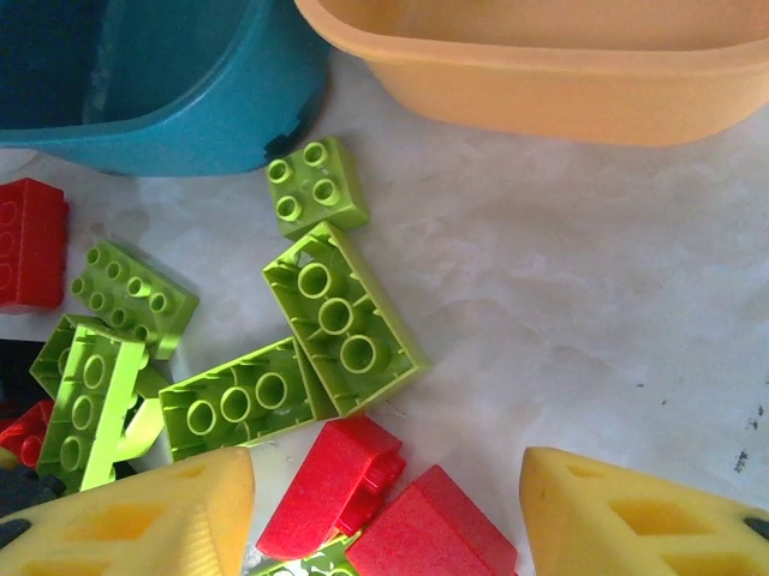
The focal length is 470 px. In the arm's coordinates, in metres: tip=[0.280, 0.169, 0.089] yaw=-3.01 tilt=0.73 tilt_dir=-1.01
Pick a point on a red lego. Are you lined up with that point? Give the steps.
Red lego: at (430, 531)
Where the gripper would land, going straight down: (464, 435)
Offset right in the image ~ -0.005 m
Offset up in the image ~ -0.024 m
Image right, in the arm's axes = (cos(yaw), sin(yaw)) = (cos(-3.01), sin(-3.01)) = (-0.991, -0.131)
Image up, in the arm's axes = (-sin(yaw), cos(yaw)) = (0.131, -0.991)
Move = offset right * image right + offset up * image up = -0.005 * (-0.991, -0.131) + (-0.024) * (0.131, -0.991) = (0.002, 0.024) m
Target = tip + move = (0.280, 0.169) + (0.002, 0.024) = (0.282, 0.193) m
Length of the move = sqrt(0.002**2 + 0.024**2) = 0.024 m
Lined up (within 0.02 m)? 0.024 >= 0.02, so no
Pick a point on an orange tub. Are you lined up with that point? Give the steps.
Orange tub: at (647, 72)
Where the gripper would land, going straight down: (464, 435)
Offset right in the image ~ 0.057 m
Offset up in the image ~ 0.084 m
Image right, in the arm's axes = (cos(yaw), sin(yaw)) = (cos(-3.01), sin(-3.01)) = (-0.991, -0.131)
Image up, in the arm's axes = (-sin(yaw), cos(yaw)) = (0.131, -0.991)
Move = offset right * image right + offset up * image up = 0.057 * (-0.991, -0.131) + 0.084 * (0.131, -0.991) = (-0.045, -0.091) m
Target = tip + move = (0.280, 0.169) + (-0.045, -0.091) = (0.235, 0.078) m
Length of the move = sqrt((-0.045)**2 + (-0.091)**2) = 0.102 m
Lined up (within 0.02 m)? 0.102 >= 0.02, so no
